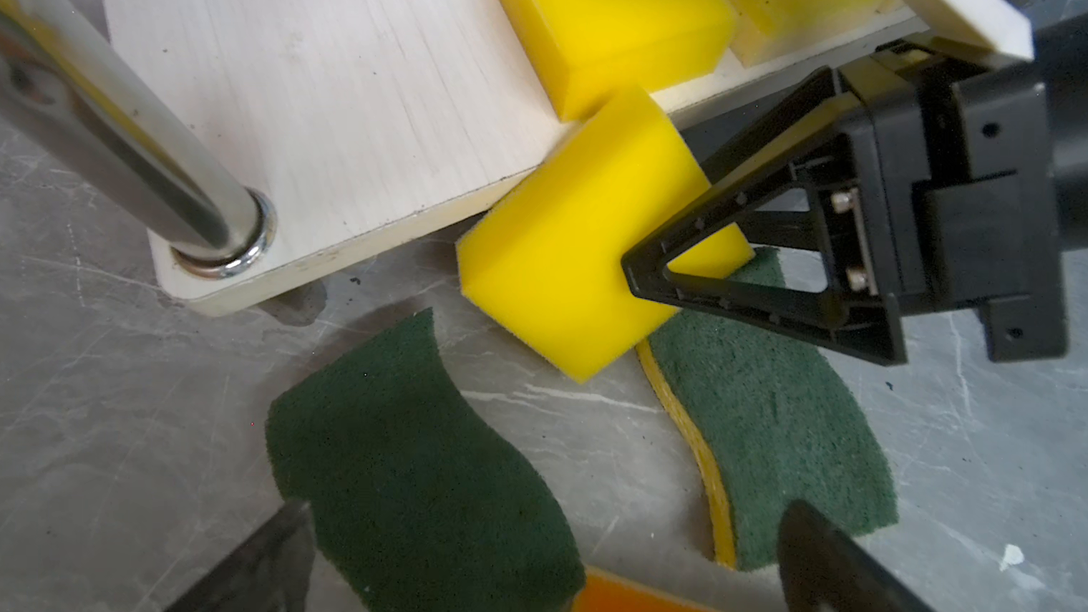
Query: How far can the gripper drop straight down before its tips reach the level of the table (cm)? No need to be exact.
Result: 11
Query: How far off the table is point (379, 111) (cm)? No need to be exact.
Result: 7
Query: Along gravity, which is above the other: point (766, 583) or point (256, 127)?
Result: point (256, 127)
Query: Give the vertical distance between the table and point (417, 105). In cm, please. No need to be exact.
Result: 7
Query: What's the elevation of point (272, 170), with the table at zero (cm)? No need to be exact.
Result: 7
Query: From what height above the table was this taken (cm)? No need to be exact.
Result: 21
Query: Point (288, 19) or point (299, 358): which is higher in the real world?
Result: point (288, 19)
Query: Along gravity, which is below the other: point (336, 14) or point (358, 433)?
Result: point (358, 433)
